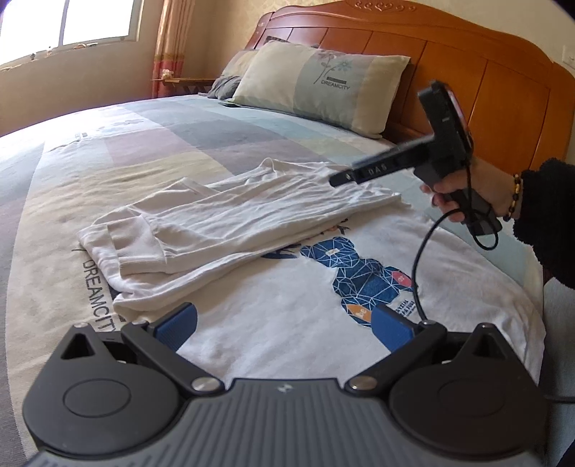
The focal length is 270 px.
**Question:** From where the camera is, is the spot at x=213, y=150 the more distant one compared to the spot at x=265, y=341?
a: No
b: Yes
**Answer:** b

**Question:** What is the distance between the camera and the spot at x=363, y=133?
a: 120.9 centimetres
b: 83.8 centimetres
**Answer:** b

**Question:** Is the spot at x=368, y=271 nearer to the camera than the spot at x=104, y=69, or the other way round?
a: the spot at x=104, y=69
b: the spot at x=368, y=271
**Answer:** b

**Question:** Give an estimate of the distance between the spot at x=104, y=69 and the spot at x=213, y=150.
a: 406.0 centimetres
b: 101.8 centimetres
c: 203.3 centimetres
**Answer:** c

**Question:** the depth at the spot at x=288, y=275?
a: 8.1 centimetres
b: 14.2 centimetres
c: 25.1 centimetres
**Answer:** c

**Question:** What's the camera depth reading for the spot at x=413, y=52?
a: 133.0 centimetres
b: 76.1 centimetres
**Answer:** b

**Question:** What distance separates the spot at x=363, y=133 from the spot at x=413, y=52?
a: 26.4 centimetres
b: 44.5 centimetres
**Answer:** b

